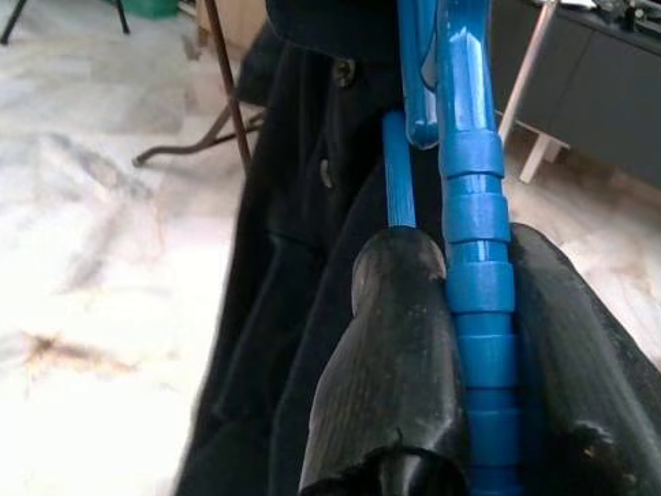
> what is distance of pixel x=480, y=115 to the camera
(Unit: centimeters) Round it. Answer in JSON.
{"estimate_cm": 8}
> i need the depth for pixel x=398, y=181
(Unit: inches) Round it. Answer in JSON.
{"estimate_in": 5}
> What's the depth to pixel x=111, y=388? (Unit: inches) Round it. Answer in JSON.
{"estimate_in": 37}
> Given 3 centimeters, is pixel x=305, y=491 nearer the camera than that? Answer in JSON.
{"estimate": false}
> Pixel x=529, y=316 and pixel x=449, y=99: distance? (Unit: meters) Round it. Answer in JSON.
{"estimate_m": 0.03}
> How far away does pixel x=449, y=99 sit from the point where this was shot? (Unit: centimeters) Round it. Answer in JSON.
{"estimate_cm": 8}
